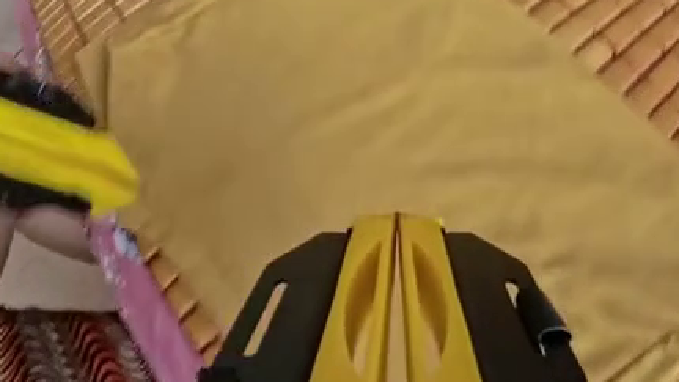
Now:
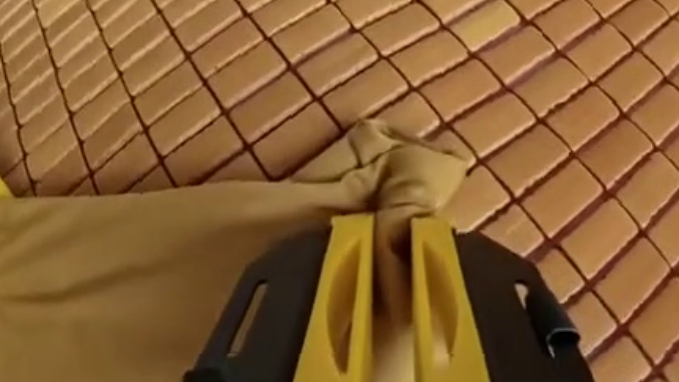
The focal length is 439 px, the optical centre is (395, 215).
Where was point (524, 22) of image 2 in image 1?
[616, 56]
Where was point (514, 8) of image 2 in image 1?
[608, 45]
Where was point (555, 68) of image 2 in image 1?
[641, 89]
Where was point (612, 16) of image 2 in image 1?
[671, 49]
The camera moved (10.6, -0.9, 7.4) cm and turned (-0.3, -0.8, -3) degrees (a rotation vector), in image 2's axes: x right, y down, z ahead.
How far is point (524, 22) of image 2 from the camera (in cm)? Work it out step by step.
In image 1: (616, 56)
Lens distortion: too large to triangulate
Depth by eye: about 21.2 cm
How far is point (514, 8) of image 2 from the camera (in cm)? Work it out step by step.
In image 1: (608, 45)
Lens distortion: too large to triangulate
Depth by eye: about 21.5 cm
